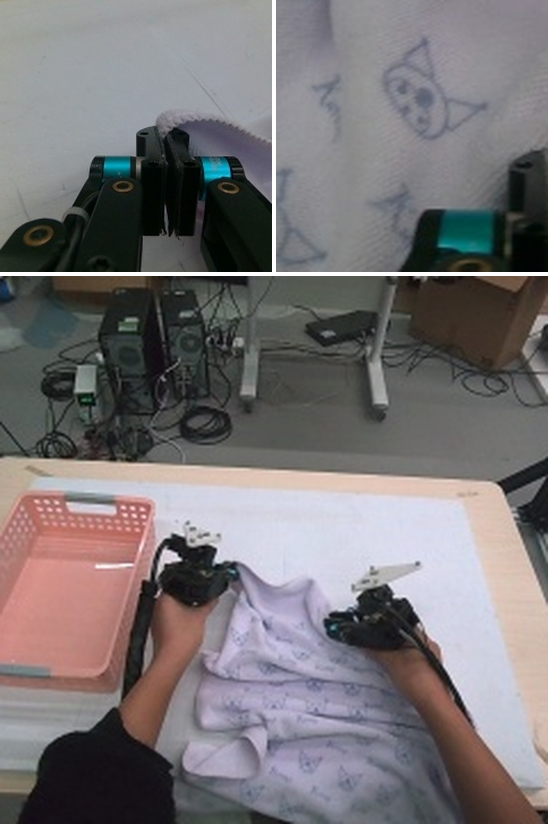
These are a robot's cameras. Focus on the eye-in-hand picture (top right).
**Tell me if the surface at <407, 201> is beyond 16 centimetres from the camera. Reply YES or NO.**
NO

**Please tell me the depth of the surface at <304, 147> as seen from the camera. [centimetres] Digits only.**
13.9

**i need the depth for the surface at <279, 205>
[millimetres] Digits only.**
127

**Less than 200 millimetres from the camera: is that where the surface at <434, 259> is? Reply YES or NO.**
YES

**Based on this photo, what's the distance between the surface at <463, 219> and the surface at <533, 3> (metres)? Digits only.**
0.086

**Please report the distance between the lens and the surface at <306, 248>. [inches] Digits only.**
4.6

